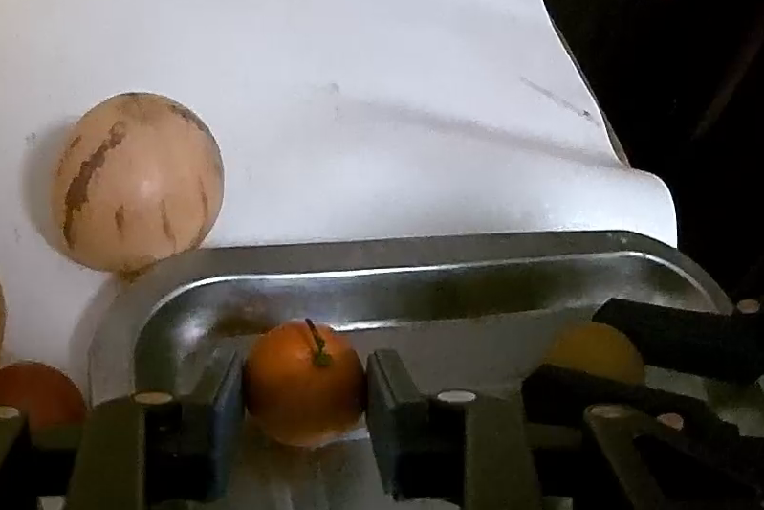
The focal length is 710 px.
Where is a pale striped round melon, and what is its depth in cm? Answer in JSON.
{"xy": [138, 184], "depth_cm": 17.9}
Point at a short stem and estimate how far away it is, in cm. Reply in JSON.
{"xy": [316, 341], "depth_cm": 14.1}
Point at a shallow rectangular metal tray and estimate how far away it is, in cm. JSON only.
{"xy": [394, 275], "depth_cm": 20.1}
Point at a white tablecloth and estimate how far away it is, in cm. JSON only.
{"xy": [346, 50], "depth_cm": 31.8}
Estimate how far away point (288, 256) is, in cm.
19.8
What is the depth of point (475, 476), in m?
0.079
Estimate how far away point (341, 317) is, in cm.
19.8
